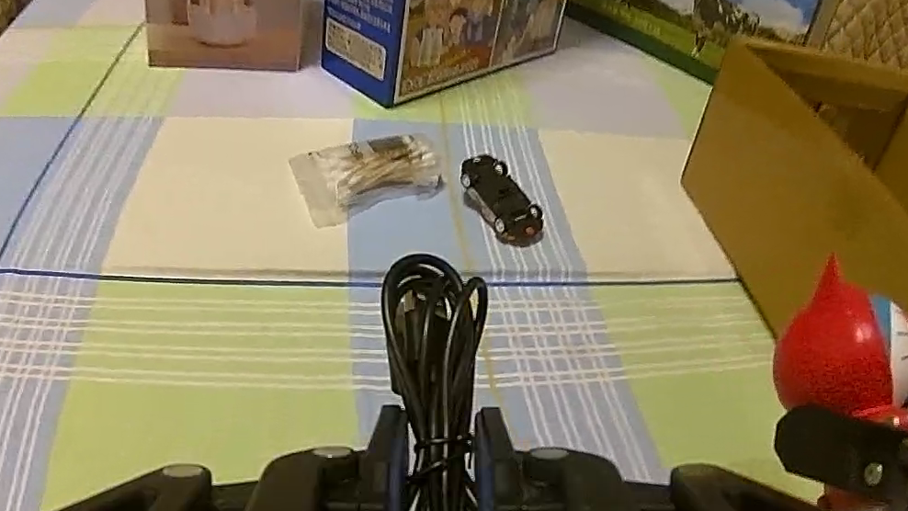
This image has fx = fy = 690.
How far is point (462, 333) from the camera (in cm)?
16.6
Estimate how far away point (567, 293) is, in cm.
40.7
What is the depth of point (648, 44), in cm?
69.5
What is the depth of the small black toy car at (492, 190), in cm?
45.3
